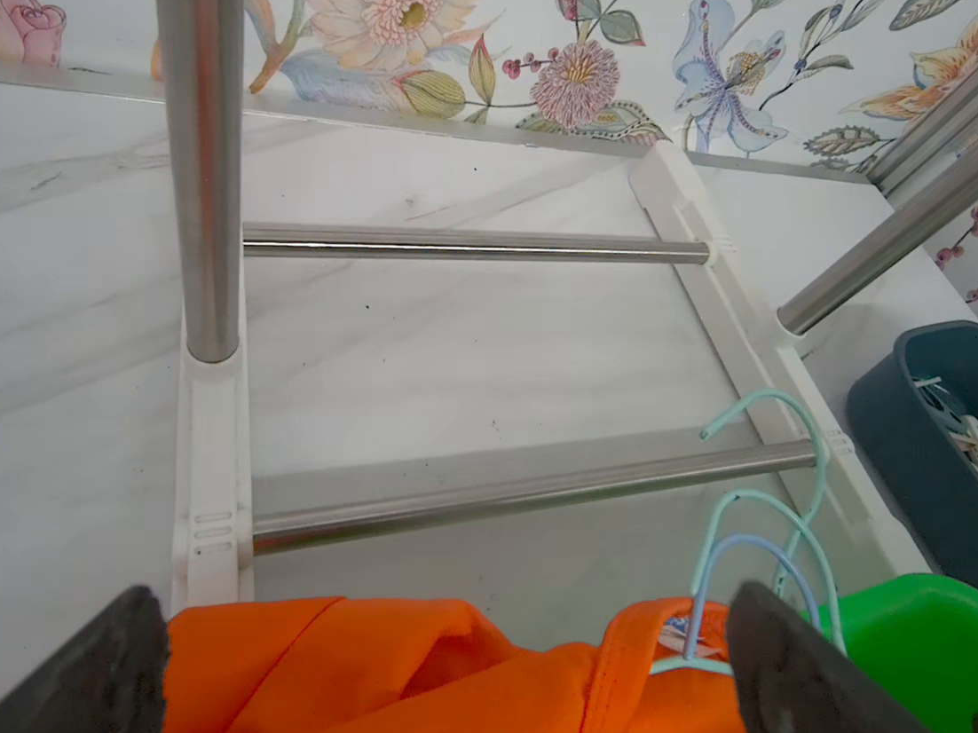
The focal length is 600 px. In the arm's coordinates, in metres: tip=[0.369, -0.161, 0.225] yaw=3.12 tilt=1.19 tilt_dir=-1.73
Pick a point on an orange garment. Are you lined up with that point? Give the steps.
Orange garment: pixel (347, 711)
Where the gripper would land, going straight down: (339, 705)
Error right in the image: about 0.002 m
Error up in the image: about -0.002 m
Image right, in the arm's axes = (cos(yaw), sin(yaw)) = (cos(3.12), sin(3.12)) = (-1.000, 0.022)
Image up, in the arm's axes = (-sin(yaw), cos(yaw)) = (-0.022, -1.000)
Move = error right * image right + error up * image up = 0.002 * (-1.000, 0.022) + (-0.002) * (-0.022, -1.000) = (-0.002, 0.002) m
Target = tip + move = (0.369, -0.161) + (-0.002, 0.002) = (0.367, -0.159) m
Distance to move = sqrt((-0.002)^2 + 0.002^2) = 0.003 m
Lined up (within 0.02 m)? 0.003 < 0.02, so yes
